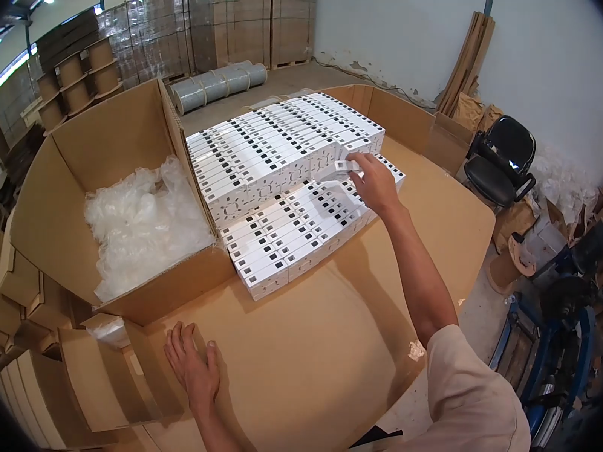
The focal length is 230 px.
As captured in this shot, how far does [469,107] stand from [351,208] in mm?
2653

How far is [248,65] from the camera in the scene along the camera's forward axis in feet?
9.08

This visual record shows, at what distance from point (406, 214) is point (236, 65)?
3.59 meters

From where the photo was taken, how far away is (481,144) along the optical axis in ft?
4.72

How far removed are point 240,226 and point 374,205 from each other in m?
0.28

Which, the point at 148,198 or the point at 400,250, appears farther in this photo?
the point at 148,198

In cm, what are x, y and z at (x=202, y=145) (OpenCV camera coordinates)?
(-24.2, -19.3, 50.1)

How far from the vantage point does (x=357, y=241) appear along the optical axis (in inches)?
22.88

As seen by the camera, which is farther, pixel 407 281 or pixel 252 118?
pixel 252 118

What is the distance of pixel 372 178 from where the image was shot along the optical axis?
40.5 cm

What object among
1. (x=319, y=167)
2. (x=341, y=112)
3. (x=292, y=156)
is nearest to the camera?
(x=292, y=156)

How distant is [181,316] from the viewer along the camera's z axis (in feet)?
1.45

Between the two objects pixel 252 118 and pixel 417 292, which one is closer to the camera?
pixel 417 292

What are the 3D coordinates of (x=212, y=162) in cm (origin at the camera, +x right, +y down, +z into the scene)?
(-19.5, -13.6, 46.8)

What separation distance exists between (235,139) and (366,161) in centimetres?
31.6

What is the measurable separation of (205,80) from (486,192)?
10.681 ft

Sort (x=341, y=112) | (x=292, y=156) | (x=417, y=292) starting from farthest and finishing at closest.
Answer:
(x=341, y=112)
(x=292, y=156)
(x=417, y=292)

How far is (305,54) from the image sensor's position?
3.59 m

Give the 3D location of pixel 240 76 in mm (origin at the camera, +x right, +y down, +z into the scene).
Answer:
(-828, -1978, 2537)

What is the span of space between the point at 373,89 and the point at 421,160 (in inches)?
14.11

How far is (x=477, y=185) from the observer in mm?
1348

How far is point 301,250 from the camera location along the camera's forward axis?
46.2 cm

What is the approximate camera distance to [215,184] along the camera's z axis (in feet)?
1.41
